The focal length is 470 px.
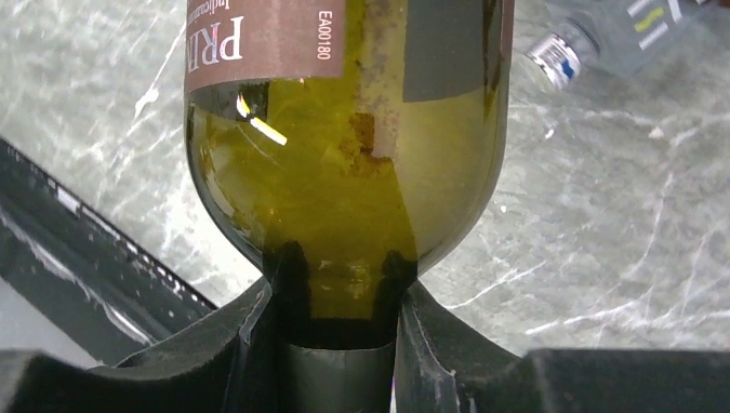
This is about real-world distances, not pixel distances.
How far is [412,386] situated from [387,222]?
0.030 metres

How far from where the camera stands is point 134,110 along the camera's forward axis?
457 millimetres

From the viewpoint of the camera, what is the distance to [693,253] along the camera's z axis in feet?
1.119

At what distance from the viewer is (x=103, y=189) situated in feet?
1.517

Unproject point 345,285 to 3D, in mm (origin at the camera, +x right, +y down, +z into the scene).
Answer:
(-4, 16, 93)

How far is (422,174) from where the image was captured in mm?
83

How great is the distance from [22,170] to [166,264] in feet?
0.654

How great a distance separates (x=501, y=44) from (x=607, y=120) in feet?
1.022

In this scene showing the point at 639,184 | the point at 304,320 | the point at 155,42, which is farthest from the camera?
the point at 155,42

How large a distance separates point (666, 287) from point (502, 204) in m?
0.132

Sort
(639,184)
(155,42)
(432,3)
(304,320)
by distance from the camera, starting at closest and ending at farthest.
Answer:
(432,3)
(304,320)
(639,184)
(155,42)

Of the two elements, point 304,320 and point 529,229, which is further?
point 529,229

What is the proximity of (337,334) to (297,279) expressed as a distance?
0.047 feet

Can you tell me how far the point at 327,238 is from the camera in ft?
0.286

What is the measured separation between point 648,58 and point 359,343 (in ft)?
0.925

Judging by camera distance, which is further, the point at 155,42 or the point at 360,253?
the point at 155,42

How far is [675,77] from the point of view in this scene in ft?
1.143

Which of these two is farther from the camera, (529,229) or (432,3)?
(529,229)

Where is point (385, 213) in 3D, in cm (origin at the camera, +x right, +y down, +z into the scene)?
(0.4, 0.1, 8.4)

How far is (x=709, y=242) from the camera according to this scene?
1.112 ft

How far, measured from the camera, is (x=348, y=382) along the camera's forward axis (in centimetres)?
9.9

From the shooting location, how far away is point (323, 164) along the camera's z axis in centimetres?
8.1

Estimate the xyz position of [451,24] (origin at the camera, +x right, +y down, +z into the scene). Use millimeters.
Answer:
(15, -31, 81)
